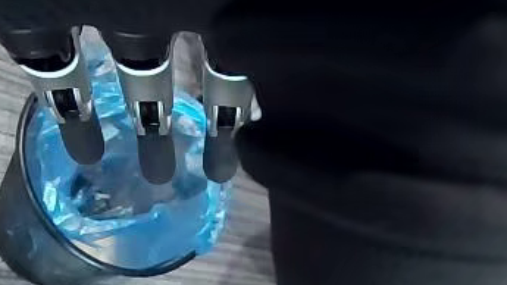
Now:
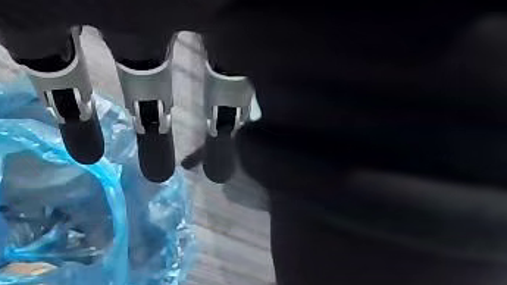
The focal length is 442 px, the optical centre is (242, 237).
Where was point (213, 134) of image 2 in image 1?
on the gripper
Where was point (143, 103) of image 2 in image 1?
on the gripper
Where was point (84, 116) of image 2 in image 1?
on the gripper
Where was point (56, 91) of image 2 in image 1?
on the gripper
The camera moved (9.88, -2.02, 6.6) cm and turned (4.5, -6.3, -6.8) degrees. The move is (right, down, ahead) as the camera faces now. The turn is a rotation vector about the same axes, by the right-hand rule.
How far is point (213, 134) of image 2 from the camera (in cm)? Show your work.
In image 1: it moves with the camera, so can't triangulate
Depth ≈ 15.0 cm
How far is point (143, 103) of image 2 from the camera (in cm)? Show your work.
In image 1: it moves with the camera, so can't triangulate
Depth ≈ 15.0 cm
